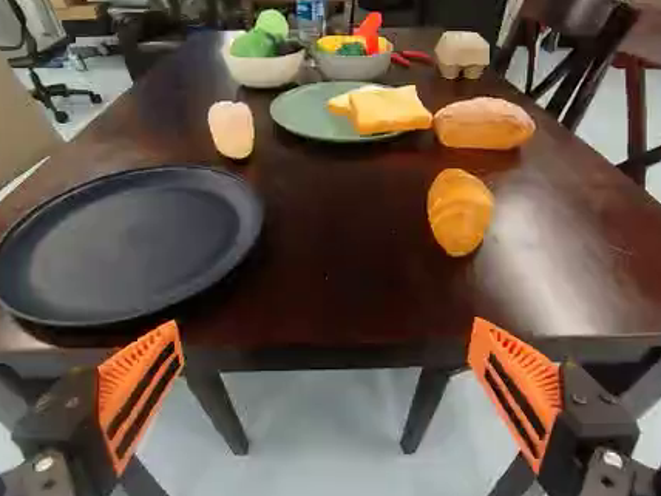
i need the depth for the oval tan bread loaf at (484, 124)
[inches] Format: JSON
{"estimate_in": 20.1}

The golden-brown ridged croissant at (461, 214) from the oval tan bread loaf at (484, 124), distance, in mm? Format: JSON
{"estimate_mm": 225}

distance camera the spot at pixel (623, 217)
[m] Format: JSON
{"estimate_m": 0.410}

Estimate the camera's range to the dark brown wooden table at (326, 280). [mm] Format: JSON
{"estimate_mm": 331}

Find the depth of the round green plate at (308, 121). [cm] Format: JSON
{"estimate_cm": 60.0}

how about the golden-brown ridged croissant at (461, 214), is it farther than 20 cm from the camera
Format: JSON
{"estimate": true}

